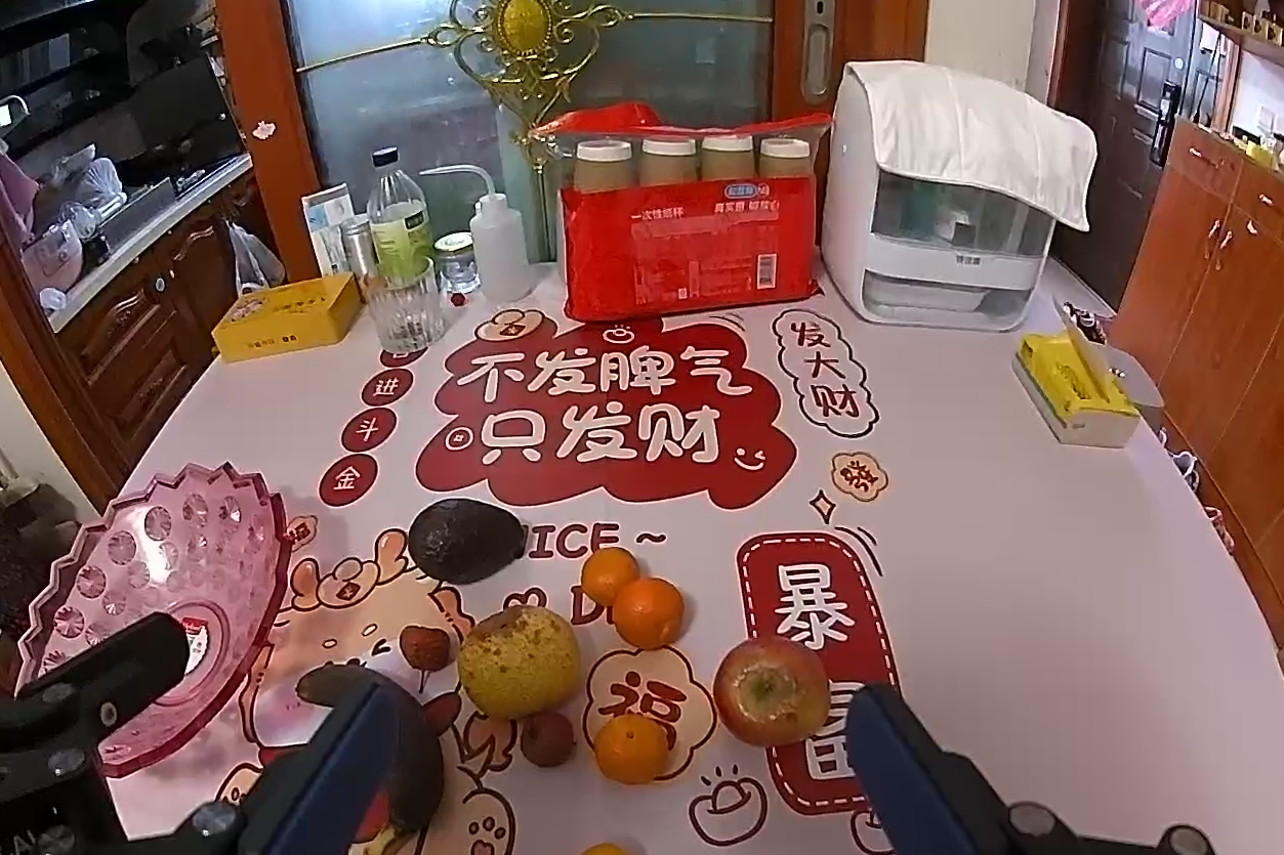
What's the distance between the pink plastic fruit bowl at (x=200, y=551) and the white appliance at (x=957, y=176), in inches? Answer in a sentence.

The 3D distance between the pink plastic fruit bowl at (x=200, y=551) and the white appliance at (x=957, y=176) comes to 30.0 in.

Planning a pinch grasp on the avocado at (x=462, y=542): how wide is it, in inches? Answer in a sentence.

The estimated width of the avocado at (x=462, y=542) is 2.3 in.

How much distance separates the camera from the pink plastic fruit bowl, in inches? Answer in a sentence.

The depth of the pink plastic fruit bowl is 17.1 in.

